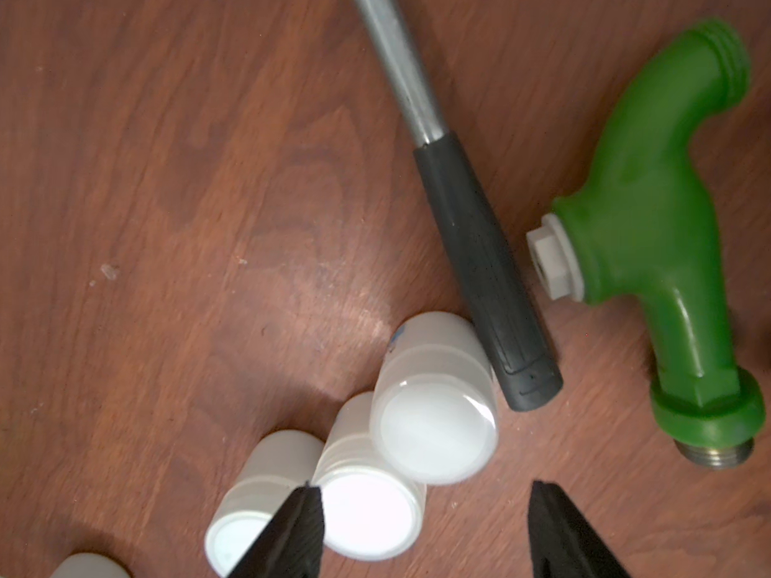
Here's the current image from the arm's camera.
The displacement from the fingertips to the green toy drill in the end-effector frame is 5.2 cm right, 4.9 cm up and 3.3 cm forward.
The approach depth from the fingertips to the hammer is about 4.3 cm.
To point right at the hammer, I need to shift 1.0 cm right and 4.1 cm up.
